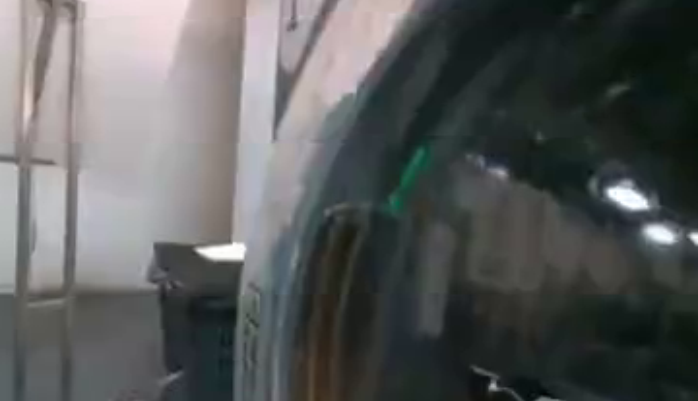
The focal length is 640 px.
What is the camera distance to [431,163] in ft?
1.146

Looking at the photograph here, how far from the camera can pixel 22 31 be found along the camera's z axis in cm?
138.6

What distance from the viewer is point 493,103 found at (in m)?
0.338

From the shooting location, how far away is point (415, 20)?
27.9cm

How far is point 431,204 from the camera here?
1.162 feet

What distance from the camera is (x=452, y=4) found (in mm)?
274

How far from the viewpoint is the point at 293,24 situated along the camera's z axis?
0.437 meters

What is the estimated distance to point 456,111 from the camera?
34.0 cm
